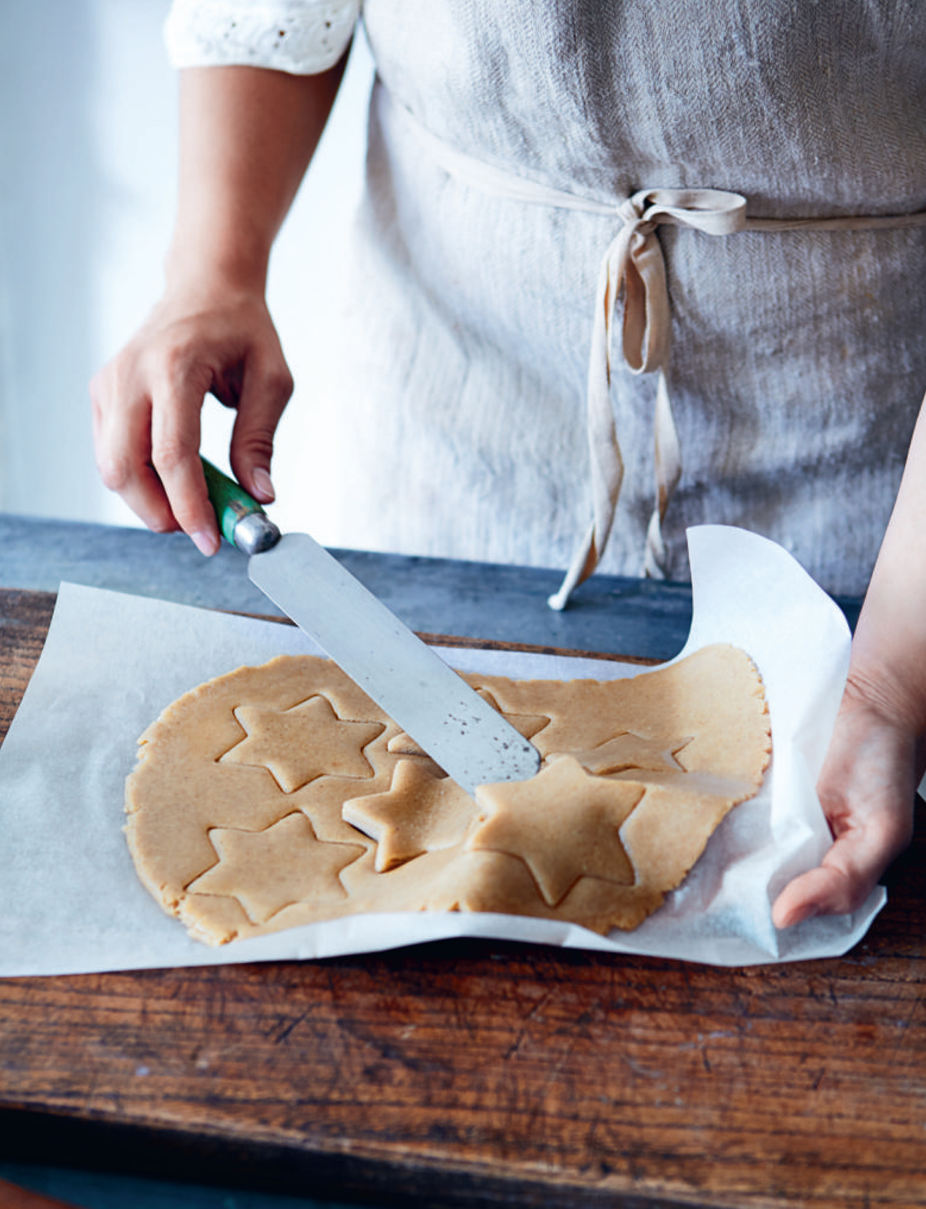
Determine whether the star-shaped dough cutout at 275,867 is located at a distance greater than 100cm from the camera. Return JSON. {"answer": false}
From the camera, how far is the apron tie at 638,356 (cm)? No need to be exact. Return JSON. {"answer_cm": 100}
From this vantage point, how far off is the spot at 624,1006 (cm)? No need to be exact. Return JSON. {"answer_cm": 74}
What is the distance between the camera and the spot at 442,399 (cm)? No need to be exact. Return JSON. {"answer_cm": 114}
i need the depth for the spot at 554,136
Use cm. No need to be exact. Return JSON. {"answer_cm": 94}
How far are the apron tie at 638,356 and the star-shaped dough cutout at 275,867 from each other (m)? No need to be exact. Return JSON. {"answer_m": 0.41}
